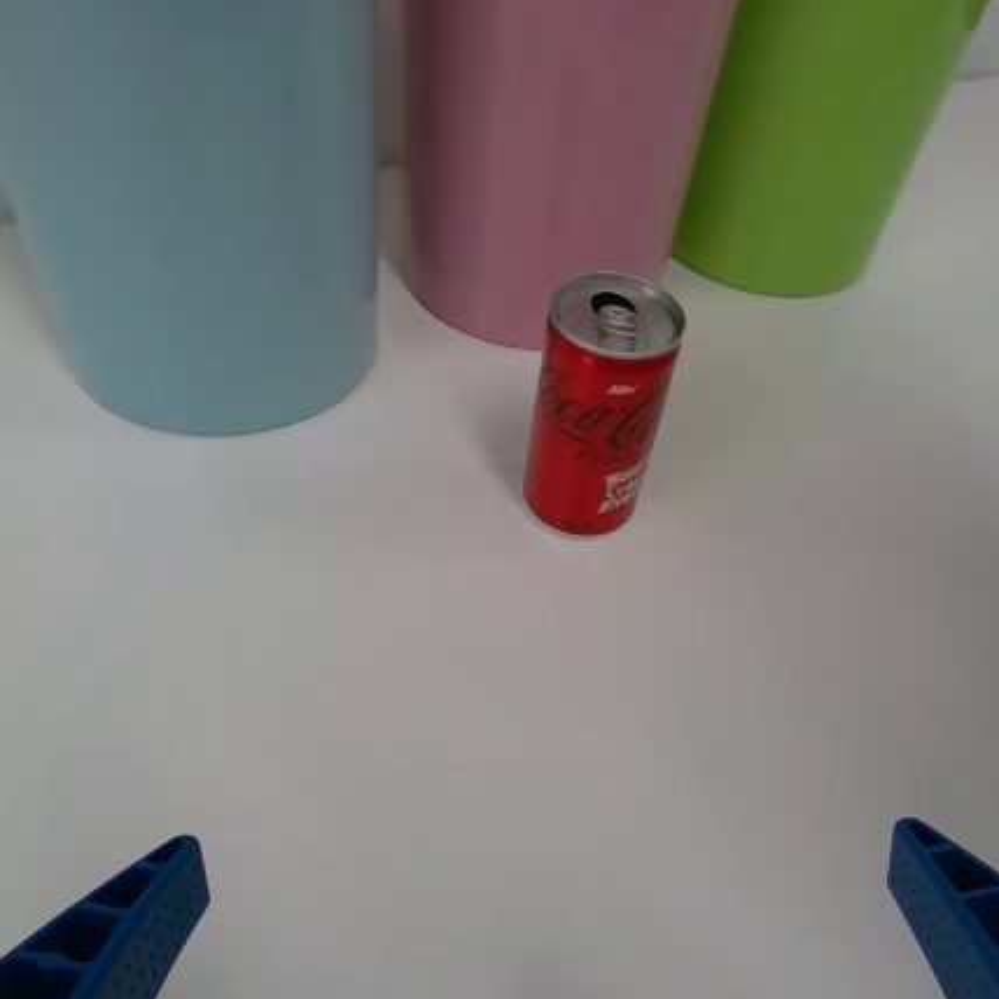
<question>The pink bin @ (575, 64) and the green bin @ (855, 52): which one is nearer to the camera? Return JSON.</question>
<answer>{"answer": "pink bin"}</answer>
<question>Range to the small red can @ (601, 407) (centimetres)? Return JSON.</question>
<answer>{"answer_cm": 34.8}</answer>
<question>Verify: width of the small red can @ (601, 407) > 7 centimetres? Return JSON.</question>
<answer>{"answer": false}</answer>
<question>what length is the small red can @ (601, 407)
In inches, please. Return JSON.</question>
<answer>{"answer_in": 4.4}</answer>
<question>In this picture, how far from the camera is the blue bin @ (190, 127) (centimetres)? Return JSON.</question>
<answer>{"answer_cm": 30.7}</answer>
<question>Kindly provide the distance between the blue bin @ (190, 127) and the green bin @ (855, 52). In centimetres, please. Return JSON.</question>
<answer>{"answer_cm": 31.6}</answer>
